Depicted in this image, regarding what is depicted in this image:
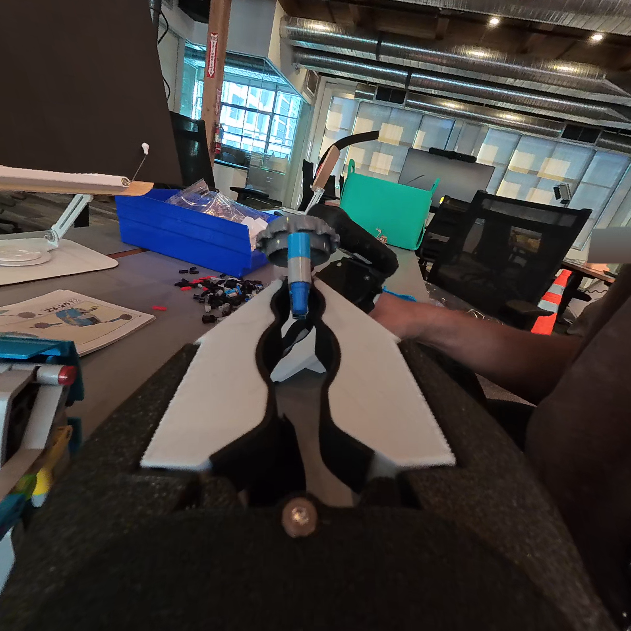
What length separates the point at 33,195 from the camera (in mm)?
3167

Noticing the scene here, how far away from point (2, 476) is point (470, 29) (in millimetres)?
5758

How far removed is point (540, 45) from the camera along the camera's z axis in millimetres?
4002

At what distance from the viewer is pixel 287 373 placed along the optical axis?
317 millimetres

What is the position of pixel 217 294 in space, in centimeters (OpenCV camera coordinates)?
(-15.5, -3.2, 49.3)

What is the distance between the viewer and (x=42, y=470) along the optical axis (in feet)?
0.40

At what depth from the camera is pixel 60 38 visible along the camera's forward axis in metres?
0.38

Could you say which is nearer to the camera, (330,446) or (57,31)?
(330,446)

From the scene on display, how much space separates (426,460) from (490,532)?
0.01 meters

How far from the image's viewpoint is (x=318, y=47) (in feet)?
16.12

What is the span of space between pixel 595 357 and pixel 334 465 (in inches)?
9.88

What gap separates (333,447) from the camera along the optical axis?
7.5cm

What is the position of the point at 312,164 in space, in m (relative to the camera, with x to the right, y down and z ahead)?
(-0.041, -1.584, 3.365)

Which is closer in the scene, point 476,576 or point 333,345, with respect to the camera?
point 476,576

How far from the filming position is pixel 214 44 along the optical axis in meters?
3.80

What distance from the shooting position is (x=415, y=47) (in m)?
4.27

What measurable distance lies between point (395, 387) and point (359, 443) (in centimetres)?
1.9

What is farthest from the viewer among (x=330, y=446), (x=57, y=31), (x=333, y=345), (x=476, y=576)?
(x=57, y=31)

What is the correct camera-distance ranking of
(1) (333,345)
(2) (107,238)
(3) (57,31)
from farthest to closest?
(2) (107,238) → (3) (57,31) → (1) (333,345)

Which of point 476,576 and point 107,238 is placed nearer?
point 476,576

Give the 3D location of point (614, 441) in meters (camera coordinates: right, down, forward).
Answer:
(0.190, 0.081, 0.213)

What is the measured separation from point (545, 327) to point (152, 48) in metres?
2.23

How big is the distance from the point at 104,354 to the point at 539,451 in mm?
396
